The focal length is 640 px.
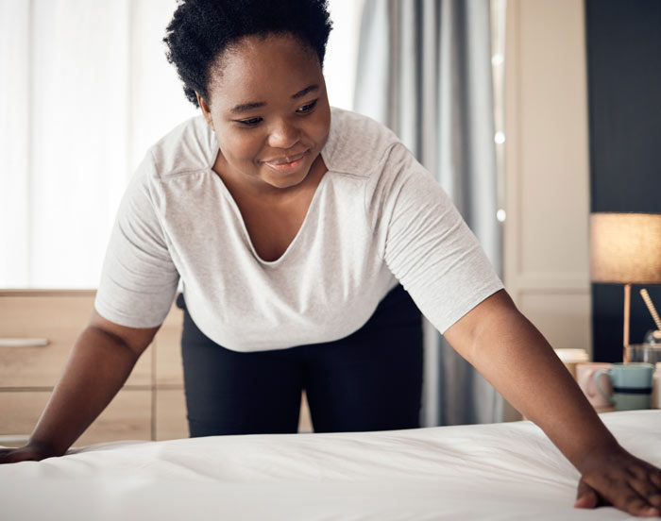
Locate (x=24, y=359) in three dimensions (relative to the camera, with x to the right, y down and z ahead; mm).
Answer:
(-1013, 326, 2131)

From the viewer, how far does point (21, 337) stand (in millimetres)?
2143

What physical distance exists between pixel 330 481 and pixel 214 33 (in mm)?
613

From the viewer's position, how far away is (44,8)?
2787mm

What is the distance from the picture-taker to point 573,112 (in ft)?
9.45

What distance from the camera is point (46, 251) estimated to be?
2770 mm

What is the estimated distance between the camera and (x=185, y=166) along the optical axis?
1.05 m

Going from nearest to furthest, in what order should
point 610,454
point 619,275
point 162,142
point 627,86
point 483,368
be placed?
point 610,454 < point 483,368 < point 162,142 < point 619,275 < point 627,86

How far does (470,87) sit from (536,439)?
2243mm

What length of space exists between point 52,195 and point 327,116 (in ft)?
7.18

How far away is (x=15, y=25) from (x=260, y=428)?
93.3 inches

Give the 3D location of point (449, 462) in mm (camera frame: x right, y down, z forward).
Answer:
(146, 248, 794)

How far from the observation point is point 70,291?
7.14 ft

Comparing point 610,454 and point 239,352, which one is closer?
point 610,454

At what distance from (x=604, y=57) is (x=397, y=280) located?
2.00 metres

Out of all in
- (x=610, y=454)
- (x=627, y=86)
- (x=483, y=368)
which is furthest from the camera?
(x=627, y=86)

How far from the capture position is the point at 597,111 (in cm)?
270

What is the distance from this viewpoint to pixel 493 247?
278 centimetres

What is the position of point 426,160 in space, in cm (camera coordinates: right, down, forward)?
(42, -43, 281)

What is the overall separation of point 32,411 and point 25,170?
1.13 meters

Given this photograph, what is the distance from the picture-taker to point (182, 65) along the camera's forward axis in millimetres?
976

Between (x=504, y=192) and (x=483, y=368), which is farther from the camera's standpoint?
(x=504, y=192)
